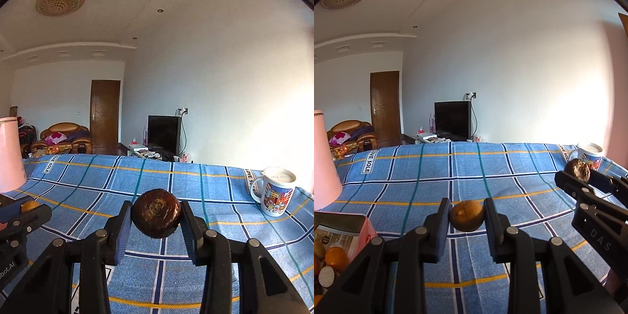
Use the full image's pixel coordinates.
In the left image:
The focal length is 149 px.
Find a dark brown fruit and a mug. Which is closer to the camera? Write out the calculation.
Dark brown fruit: at (156, 212), depth: about 10.3 cm
Mug: at (275, 190), depth: about 23.9 cm
Depths: 10.3 < 23.9
Answer: dark brown fruit
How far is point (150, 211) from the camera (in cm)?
10.4
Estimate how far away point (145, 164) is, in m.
0.40
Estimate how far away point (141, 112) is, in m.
2.84
